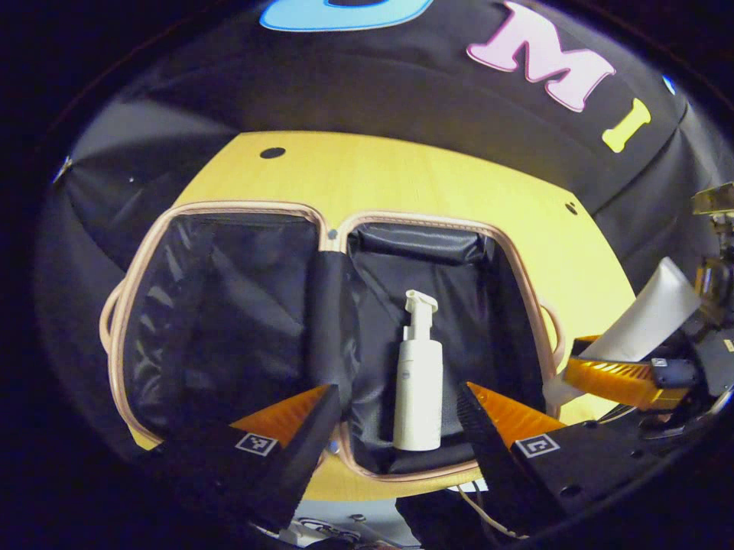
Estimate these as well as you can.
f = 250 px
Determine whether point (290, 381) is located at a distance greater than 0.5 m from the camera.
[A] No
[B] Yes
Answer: A
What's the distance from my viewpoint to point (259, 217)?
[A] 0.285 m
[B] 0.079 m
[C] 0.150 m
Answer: A
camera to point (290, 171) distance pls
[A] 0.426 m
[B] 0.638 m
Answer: A
